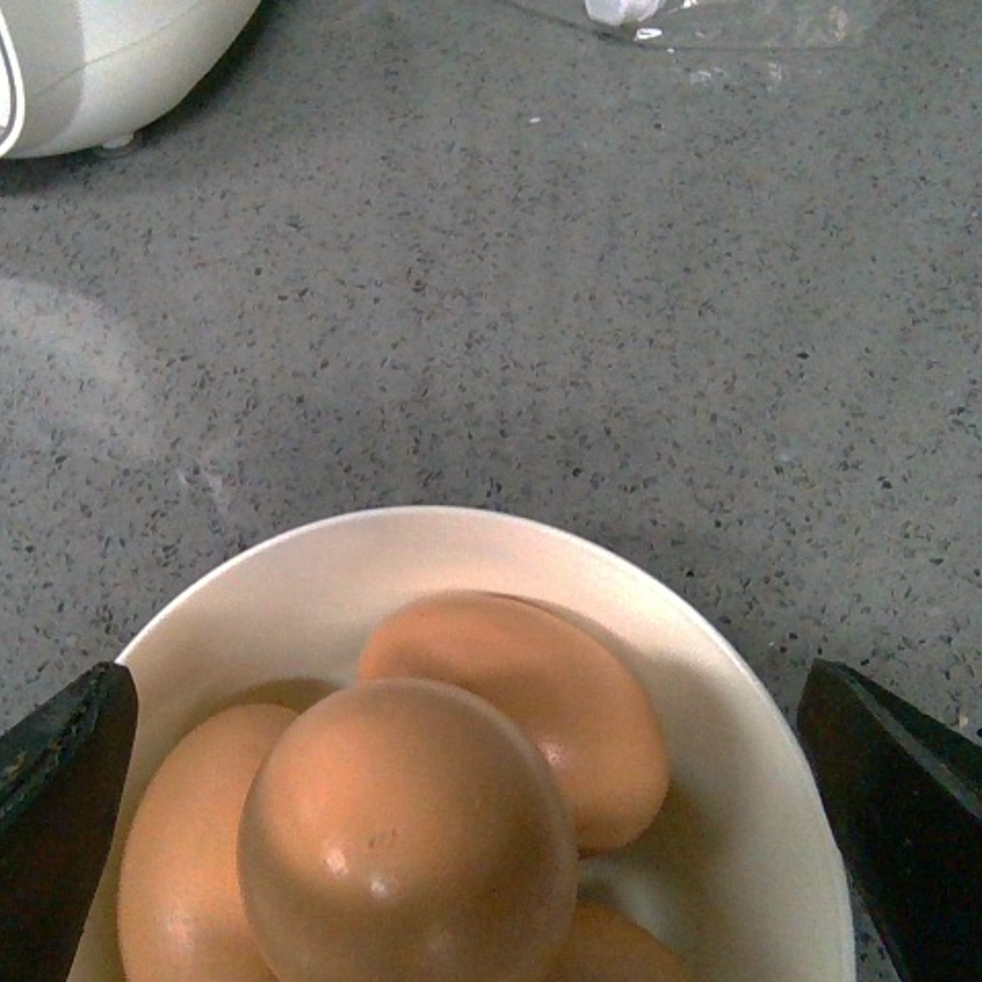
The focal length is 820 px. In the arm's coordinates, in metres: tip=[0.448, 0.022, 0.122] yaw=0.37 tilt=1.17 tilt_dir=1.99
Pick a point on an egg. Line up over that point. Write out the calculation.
Egg: pixel (411, 857)
Spot straight below the gripper: (452, 686)
Gap right in the picture ≈ -0.005 m
Gap up in the picture ≈ -0.022 m
Picture right, in the arm's axes = (cos(yaw), sin(yaw)) = (cos(0.37), sin(0.37)) = (0.932, 0.362)
Picture up, in the arm's axes = (-sin(yaw), cos(yaw)) = (-0.362, 0.932)
Move = gap right × picture right + gap up × picture up = -0.005 × (0.932, 0.362) + (-0.022) × (-0.362, 0.932) = (0.003, -0.022) m
New position = tip + move = (0.448, 0.022) + (0.003, -0.022) = (0.451, 0.000) m
Length of the move = √(0.003² + (-0.022)²) = 0.022 m
Lined up before moving (within 0.02 m)? 0.022 ≥ 0.02, so no
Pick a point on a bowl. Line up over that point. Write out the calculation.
Bowl: pixel (292, 617)
Spot straight below the gripper: (452, 686)
Gap right in the picture ≈ -0.029 m
Gap up in the picture ≈ 0.030 m
Picture right, in the arm's axes = (cos(yaw), sin(yaw)) = (cos(0.37), sin(0.37)) = (0.932, 0.362)
Picture up, in the arm's axes = (-sin(yaw), cos(yaw)) = (-0.362, 0.932)
Move = gap right × picture right + gap up × picture up = -0.029 × (0.932, 0.362) + 0.030 × (-0.362, 0.932) = (-0.038, 0.017) m
New position = tip + move = (0.448, 0.022) + (-0.038, 0.017) = (0.410, 0.039) m
Length of the move = √((-0.038)² + 0.017²) = 0.042 m
Lined up before moving (within 0.02 m)? 0.042 ≥ 0.02, so no
